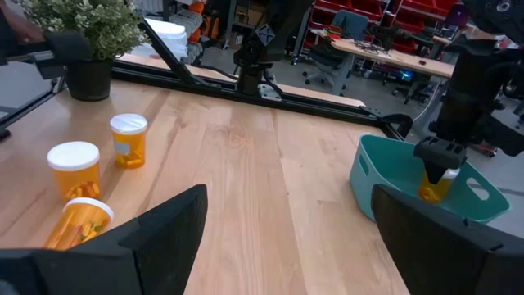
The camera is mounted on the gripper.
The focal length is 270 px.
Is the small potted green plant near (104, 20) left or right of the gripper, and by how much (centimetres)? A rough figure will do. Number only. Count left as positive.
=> +25
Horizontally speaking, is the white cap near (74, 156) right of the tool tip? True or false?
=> false
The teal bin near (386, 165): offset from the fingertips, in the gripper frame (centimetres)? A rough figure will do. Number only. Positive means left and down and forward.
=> [-21, +14, +34]
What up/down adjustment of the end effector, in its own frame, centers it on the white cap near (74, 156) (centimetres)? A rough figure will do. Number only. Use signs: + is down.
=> +5
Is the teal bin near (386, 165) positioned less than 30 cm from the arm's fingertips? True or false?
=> false
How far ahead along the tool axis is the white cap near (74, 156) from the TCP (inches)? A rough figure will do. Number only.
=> 6
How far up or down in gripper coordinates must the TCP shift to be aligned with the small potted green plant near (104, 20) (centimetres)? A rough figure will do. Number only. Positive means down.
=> -10
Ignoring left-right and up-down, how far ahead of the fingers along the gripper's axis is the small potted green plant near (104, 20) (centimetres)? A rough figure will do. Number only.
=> 34
